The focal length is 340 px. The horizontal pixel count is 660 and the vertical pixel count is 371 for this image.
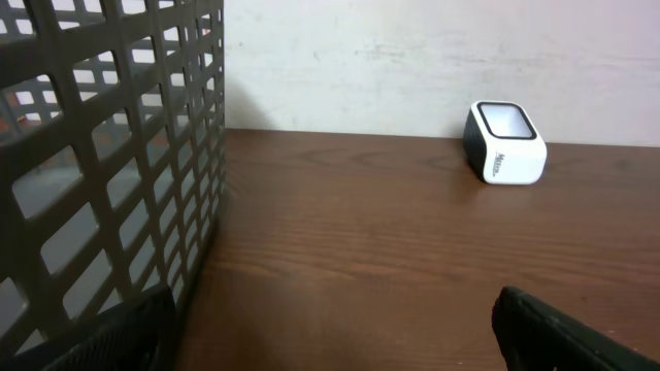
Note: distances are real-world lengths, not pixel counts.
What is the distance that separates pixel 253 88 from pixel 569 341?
562 millimetres

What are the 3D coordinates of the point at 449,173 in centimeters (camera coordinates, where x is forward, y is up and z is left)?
(50.7, 1.9, -17.6)

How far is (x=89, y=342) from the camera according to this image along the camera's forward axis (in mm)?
66

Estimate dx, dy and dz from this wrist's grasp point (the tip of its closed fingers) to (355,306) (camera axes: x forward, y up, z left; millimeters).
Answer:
(202, -73, -21)

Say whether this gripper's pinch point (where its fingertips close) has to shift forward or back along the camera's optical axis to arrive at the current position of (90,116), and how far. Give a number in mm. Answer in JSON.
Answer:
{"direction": "forward", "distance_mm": 21}

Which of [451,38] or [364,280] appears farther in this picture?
[451,38]

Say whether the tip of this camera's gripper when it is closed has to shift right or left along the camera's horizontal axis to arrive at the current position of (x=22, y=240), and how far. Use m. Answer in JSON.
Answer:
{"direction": "left", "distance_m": 0.087}

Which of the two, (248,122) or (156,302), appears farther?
(248,122)

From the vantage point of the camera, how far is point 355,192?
456 millimetres

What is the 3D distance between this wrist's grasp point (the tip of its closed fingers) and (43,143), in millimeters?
96

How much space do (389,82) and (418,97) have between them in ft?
0.187

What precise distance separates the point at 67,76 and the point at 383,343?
0.855 ft

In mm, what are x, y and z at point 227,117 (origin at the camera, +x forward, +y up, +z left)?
(590, 121, 186)

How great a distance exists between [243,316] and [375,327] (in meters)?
0.112

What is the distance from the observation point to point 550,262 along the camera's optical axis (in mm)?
353

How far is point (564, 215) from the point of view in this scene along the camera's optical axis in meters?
0.427

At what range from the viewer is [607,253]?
369 millimetres

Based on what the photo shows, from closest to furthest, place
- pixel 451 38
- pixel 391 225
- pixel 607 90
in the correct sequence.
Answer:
pixel 391 225 → pixel 451 38 → pixel 607 90

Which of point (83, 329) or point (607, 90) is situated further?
point (607, 90)

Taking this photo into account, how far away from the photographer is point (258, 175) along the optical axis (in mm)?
481

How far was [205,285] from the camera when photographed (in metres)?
0.310

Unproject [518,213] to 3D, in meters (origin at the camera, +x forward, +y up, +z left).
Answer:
(0.425, -0.035, -0.236)

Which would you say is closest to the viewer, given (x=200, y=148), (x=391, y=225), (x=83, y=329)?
(x=83, y=329)

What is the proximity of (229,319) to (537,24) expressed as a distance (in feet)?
1.926

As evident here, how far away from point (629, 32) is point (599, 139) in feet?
0.610

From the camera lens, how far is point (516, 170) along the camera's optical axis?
0.465 meters

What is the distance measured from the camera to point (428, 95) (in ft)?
1.867
